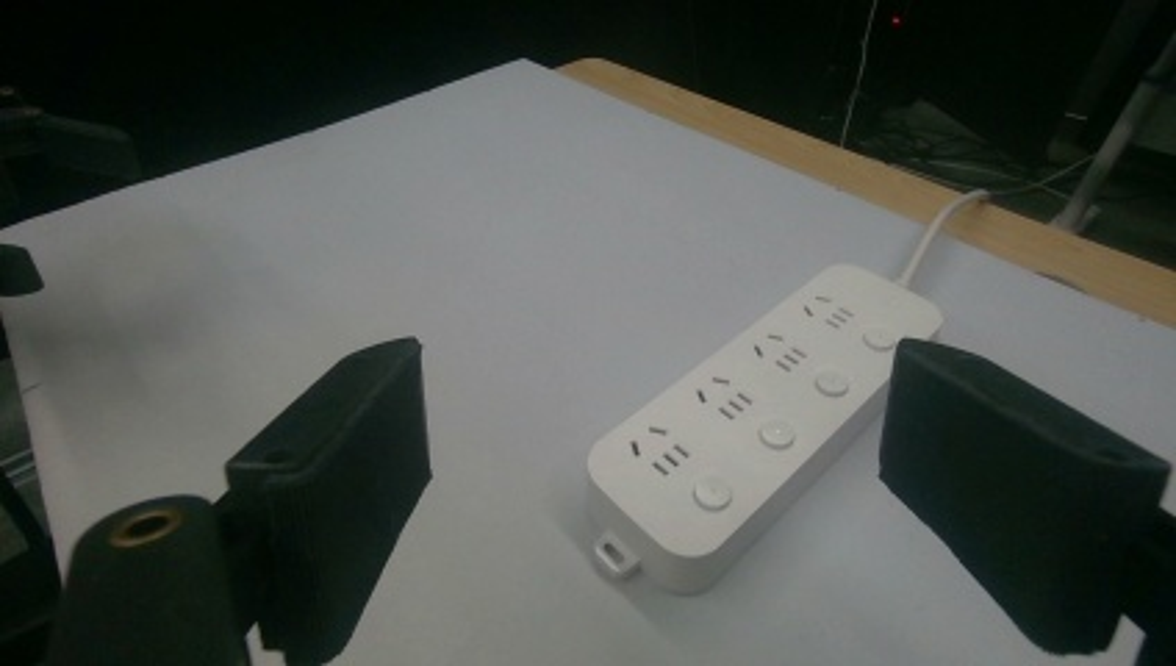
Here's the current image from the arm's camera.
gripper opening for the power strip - 6.8 cm
